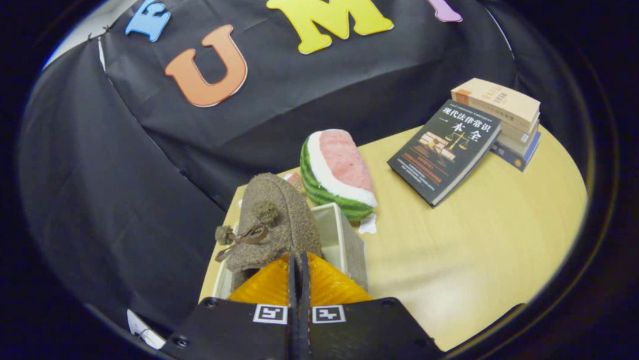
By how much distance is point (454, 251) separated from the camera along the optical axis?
10.51 inches

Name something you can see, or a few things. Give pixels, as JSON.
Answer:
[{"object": "counter", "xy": [476, 249]}, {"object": "white box", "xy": [347, 238]}]

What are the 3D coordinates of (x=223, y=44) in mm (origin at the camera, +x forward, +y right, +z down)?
(430, -317, -519)

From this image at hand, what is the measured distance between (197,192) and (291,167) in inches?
18.48

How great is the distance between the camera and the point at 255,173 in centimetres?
77.3

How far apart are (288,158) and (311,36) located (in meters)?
0.522

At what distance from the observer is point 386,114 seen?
0.634m

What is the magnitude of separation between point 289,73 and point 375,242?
0.598 m

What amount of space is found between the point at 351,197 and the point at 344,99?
415 millimetres

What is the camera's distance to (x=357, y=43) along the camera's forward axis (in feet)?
1.508

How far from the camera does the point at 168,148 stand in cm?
63.5

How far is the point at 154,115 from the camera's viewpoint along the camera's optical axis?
1.769 feet

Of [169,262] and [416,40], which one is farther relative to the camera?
[169,262]

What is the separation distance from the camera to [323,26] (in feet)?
1.367

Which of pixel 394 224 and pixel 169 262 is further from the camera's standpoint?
pixel 169 262

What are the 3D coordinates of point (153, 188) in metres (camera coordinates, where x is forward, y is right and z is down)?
(0.580, -0.683, 0.053)

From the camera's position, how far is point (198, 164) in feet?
2.356

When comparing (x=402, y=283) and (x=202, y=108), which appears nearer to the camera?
(x=402, y=283)
